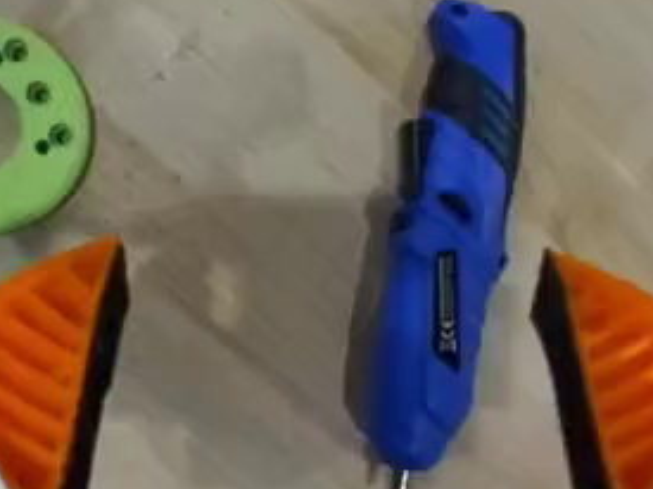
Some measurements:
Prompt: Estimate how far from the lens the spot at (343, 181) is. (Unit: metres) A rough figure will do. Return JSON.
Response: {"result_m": 0.37}

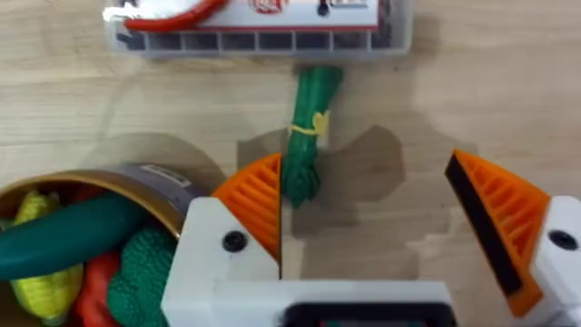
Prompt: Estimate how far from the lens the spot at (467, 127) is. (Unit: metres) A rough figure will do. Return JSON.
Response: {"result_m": 0.22}

